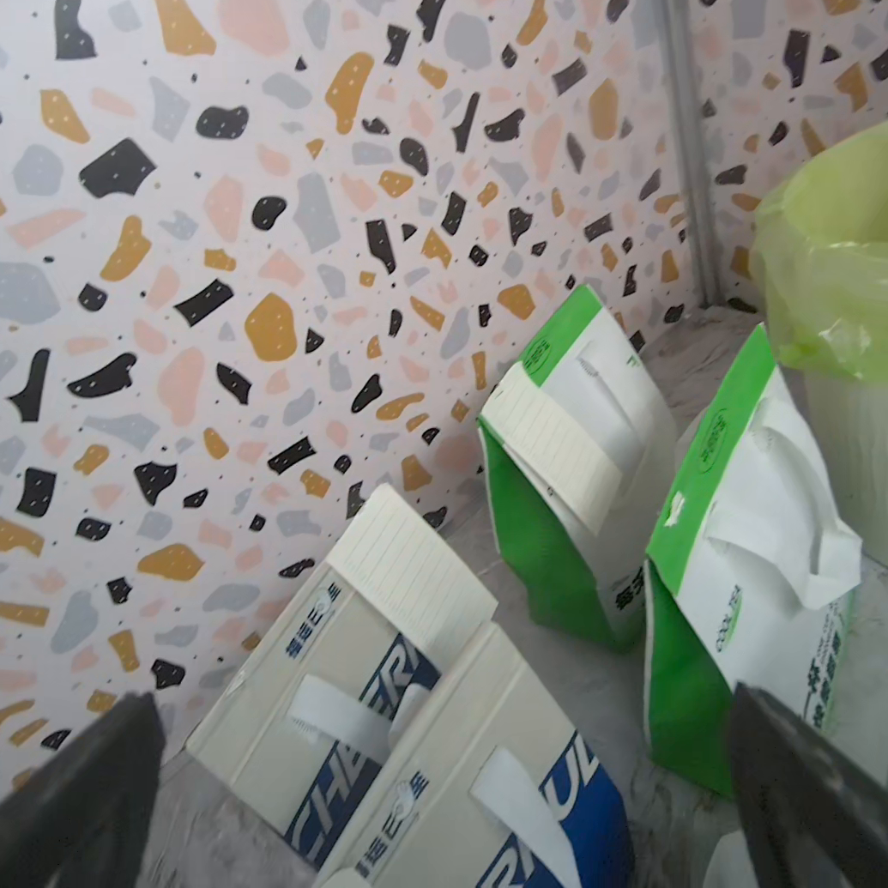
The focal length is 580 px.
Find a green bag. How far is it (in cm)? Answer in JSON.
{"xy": [578, 428], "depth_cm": 50.4}
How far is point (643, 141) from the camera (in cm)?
79.6
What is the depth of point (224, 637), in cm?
66.4
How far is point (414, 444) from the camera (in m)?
0.73
